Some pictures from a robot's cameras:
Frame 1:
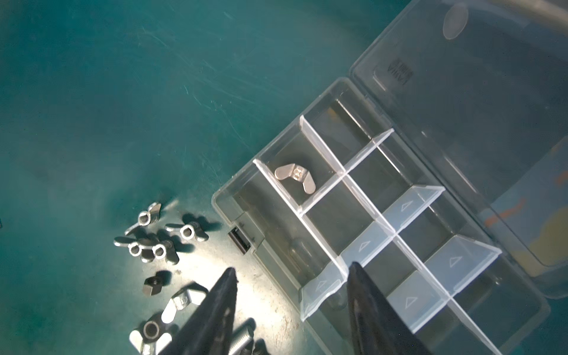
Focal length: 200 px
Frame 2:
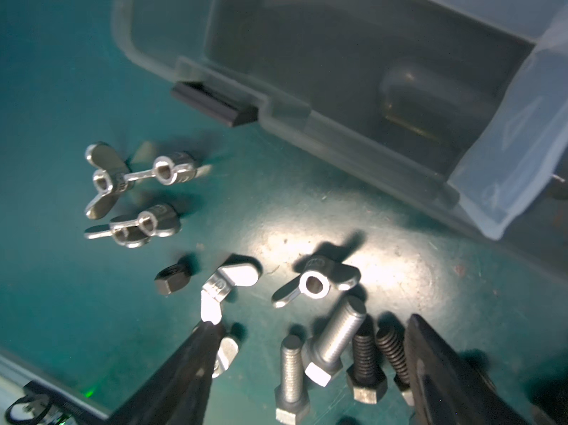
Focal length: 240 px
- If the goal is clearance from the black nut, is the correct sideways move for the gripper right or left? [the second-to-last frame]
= right
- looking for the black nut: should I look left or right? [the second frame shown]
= left
